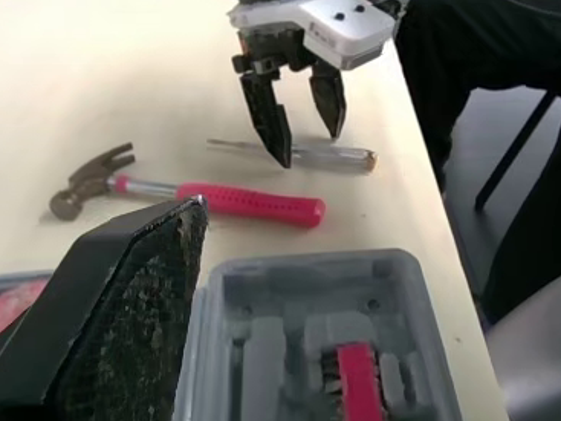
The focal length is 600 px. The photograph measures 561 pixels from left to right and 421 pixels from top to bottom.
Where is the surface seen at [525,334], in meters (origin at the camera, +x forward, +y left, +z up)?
(0.454, -0.188, -0.095)

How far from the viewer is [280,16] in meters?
0.36

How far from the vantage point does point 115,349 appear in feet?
0.23

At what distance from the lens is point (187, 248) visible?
0.10 meters

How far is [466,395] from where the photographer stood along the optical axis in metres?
0.29

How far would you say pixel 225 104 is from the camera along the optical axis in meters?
0.50

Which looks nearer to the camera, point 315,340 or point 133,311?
point 133,311

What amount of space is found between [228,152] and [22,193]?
141 mm

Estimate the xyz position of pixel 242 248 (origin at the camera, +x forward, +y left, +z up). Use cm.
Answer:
(37.8, 2.2, -2.2)

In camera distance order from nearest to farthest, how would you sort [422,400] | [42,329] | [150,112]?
[42,329], [422,400], [150,112]

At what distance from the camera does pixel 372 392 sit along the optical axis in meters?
0.28

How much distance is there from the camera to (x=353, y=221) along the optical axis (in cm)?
39.2

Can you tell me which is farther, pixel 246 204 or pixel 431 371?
pixel 246 204

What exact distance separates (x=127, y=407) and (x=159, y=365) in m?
0.01

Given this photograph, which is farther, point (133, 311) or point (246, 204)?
point (246, 204)

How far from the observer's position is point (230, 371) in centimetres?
30.2

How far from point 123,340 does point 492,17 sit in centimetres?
106.5

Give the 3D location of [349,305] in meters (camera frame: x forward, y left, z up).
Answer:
(0.329, -0.038, -0.050)

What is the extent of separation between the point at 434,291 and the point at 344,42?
15.1 centimetres

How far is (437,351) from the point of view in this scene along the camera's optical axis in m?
0.29

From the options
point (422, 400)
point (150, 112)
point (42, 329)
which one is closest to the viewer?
point (42, 329)

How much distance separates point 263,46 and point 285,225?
116mm

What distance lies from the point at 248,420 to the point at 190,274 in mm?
198
